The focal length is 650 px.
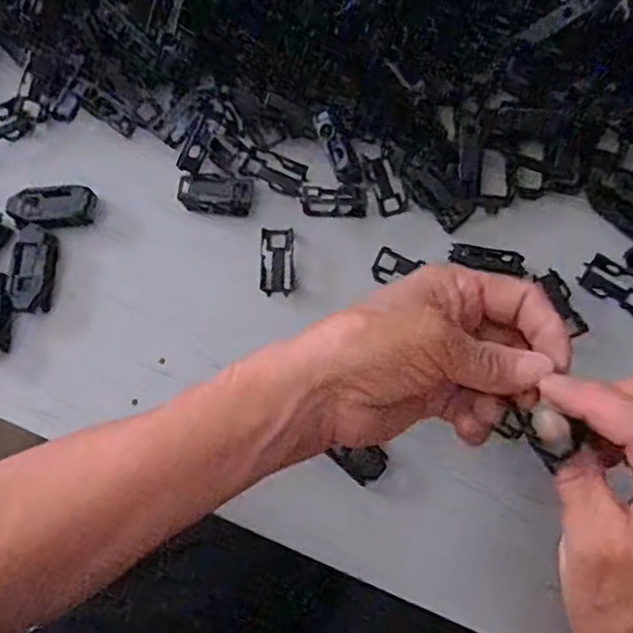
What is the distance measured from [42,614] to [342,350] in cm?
17.5

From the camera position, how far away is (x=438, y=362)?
0.876ft

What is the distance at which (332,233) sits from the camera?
1.258 ft

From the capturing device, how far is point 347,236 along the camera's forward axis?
38.3 centimetres

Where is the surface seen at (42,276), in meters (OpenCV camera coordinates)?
(-0.158, -0.023, 0.373)

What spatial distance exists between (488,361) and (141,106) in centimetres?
26.4

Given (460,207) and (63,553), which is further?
(460,207)

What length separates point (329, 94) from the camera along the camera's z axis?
379 mm

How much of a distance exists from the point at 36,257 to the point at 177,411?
0.520ft

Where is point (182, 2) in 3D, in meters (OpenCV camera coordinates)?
(-0.079, -0.184, 0.381)

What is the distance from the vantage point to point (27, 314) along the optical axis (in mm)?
368

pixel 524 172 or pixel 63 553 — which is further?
pixel 524 172

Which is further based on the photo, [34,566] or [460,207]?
[460,207]

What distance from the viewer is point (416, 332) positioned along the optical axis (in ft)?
0.856

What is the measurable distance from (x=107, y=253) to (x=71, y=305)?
3.6cm

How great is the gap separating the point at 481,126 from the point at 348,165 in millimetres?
84

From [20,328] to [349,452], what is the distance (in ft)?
0.649

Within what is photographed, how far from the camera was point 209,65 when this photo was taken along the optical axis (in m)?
0.387

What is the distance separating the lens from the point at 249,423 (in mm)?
267

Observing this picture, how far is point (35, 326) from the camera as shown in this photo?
0.368m

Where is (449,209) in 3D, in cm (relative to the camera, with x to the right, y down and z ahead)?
(8.0, -6.4, 38.7)
